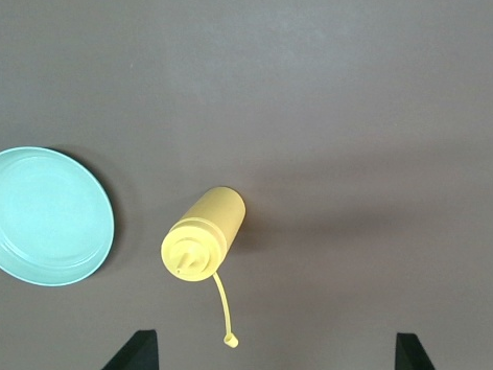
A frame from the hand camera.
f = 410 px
left or right from the fingertips to the mustard bottle seen at (204, 235) - Left
TCP approach offset of the mustard bottle seen at (204, 235) - 24.6cm
